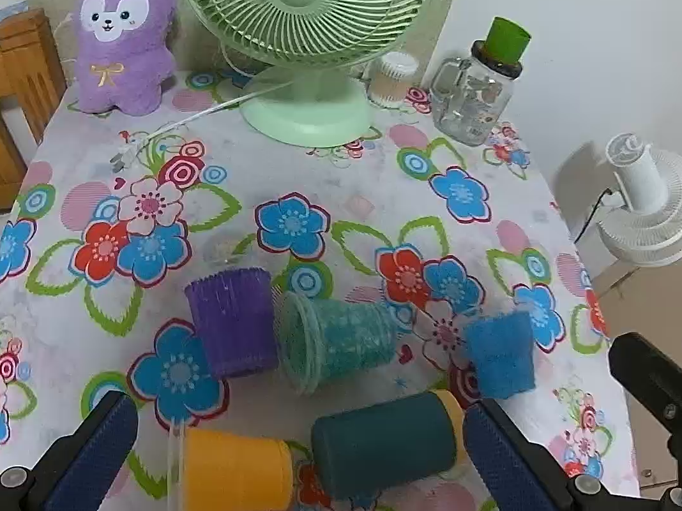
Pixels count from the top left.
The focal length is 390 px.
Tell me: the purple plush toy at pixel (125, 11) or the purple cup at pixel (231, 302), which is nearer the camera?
the purple cup
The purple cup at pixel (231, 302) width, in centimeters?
~5.9 centimeters
